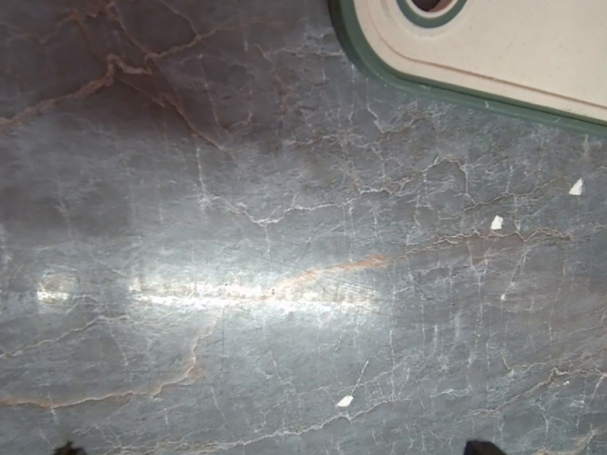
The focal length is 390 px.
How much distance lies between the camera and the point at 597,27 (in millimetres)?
178

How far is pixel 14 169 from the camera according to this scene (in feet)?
0.42

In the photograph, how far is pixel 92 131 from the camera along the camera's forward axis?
0.13m

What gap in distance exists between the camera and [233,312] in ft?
0.56

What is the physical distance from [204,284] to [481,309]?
152mm

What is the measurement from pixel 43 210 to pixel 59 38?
0.06 metres

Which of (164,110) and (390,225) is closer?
(164,110)

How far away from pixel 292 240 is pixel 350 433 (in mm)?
118

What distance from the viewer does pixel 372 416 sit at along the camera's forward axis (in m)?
0.22

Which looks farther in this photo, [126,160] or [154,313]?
[154,313]

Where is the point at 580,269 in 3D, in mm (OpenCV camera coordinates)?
(158, 23, 235)

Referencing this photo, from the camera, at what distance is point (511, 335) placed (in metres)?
0.23

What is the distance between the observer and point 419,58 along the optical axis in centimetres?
15.5

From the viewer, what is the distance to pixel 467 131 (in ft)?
0.60

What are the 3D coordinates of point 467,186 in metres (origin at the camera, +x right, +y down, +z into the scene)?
(0.077, -0.018, 0.192)

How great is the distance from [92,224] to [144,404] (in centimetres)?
8.3

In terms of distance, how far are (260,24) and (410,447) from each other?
230mm

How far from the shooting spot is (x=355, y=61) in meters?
0.15

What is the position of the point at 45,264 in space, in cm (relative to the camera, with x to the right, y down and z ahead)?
(-9.8, 1.3, 14.1)

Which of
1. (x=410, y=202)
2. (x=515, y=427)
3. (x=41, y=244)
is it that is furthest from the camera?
(x=515, y=427)

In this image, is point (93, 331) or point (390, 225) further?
point (390, 225)

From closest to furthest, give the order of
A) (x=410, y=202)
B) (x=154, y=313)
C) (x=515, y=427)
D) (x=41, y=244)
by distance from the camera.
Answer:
(x=41, y=244)
(x=154, y=313)
(x=410, y=202)
(x=515, y=427)

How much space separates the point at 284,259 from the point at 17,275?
10.4 cm
